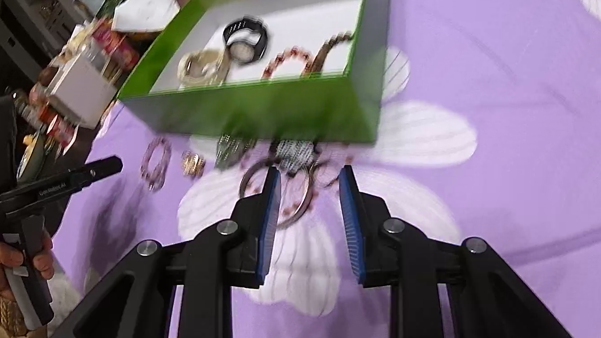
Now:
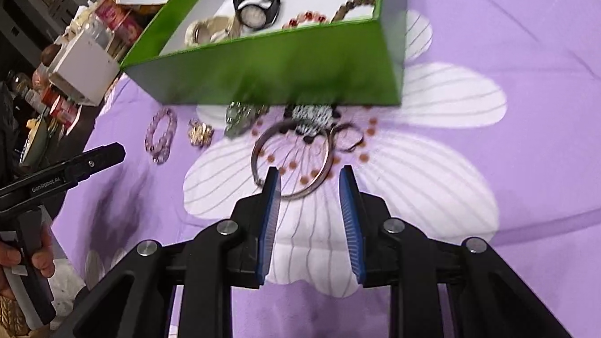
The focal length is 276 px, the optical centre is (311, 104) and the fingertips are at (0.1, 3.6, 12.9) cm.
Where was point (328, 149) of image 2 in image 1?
[308, 184]
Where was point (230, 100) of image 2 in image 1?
[220, 134]
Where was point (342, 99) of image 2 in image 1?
[323, 136]
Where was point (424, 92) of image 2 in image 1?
[398, 131]
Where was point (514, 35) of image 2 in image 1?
[491, 70]
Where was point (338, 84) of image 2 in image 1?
[319, 122]
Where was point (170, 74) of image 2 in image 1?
[163, 104]
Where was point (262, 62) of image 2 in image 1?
[249, 99]
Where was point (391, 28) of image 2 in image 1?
[368, 68]
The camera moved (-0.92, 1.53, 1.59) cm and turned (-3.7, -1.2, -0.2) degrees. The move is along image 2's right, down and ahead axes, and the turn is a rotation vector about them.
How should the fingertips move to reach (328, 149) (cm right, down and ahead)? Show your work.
Match in image 1: (308, 184)
Lens distortion: too large to triangulate
Estimated depth ~ 17.9 cm
Right of the camera = (x - centre x) * depth / focal length = (328 - 311) * 17.9 / 276 = 1.1 cm
Down from the camera = (y - centre y) * depth / focal length = (149 - 104) * 17.9 / 276 = 2.9 cm
Offset = (right, down, depth) - fingertips = (1.1, 2.9, 17.9) - (0.1, 3.6, 12.9) = (1.0, -0.7, 5.0) cm
Between the fingers? no
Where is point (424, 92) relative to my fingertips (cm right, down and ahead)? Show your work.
Match in image 1: (398, 131)
Lens distortion: small
Corrected for the turn = (398, 131) rotated by (3.7, 1.2, 0.2) degrees = (404, 114)
Parallax in y = 114 - 92 = 22 px
Pixels from centre = 114 - 104 = 10 px
Depth = (focal length * move down - pixels from centre * move ahead) / parallax = (276 * 1.53 - 10 * 1.59) / 22 = (422.28 - 15.9) / 22 = 406.38 / 22 = 18.5 cm
Right of the camera ~ 8.0 cm
Down from the camera ~ -0.9 cm
Offset = (right, down, depth) - fingertips = (8.0, -0.9, 18.5) - (0.1, 3.6, 12.9) = (7.9, -4.5, 5.6) cm
Between the fingers? no
